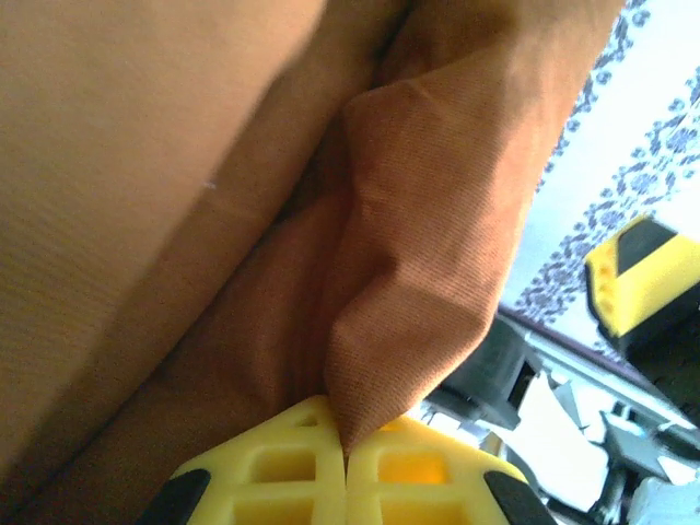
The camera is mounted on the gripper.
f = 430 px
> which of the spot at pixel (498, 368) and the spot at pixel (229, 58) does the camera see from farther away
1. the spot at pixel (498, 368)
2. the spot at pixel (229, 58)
1.
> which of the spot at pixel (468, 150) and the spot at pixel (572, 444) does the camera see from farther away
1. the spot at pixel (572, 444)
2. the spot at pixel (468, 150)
1.
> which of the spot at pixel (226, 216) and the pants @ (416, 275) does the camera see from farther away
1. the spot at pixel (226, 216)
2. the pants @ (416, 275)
1.
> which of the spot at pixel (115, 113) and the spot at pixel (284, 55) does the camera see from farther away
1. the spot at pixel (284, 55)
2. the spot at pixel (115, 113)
1.
